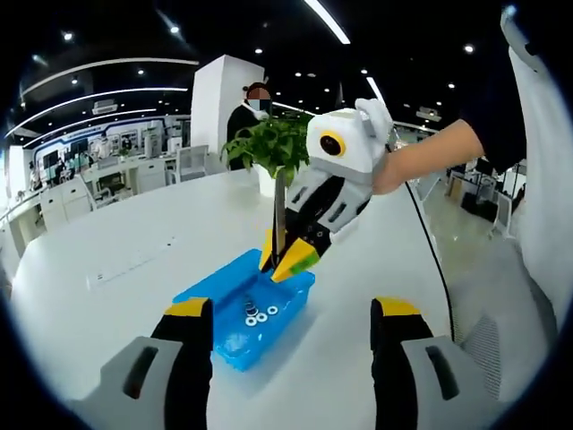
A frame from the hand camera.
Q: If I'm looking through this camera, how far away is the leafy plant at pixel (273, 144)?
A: 582 millimeters.
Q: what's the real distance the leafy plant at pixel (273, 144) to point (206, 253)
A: 395 millimeters.
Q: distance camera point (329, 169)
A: 199 millimeters.
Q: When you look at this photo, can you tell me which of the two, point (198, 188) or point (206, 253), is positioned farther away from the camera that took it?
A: Point (198, 188).
